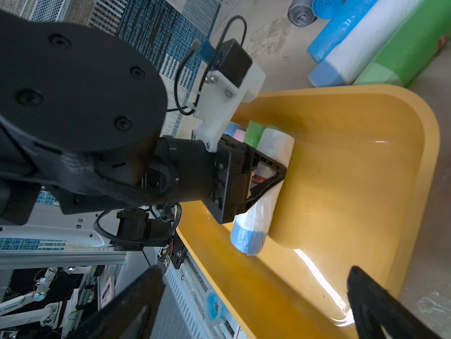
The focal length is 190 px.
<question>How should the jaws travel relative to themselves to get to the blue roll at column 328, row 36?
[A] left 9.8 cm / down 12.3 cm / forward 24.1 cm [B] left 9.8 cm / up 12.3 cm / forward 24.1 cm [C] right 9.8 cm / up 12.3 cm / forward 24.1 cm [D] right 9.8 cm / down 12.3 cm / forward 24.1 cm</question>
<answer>[C]</answer>
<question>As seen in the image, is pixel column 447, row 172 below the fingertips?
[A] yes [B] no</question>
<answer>[B]</answer>
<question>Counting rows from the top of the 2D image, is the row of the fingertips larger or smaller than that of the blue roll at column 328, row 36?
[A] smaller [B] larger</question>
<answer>[B]</answer>
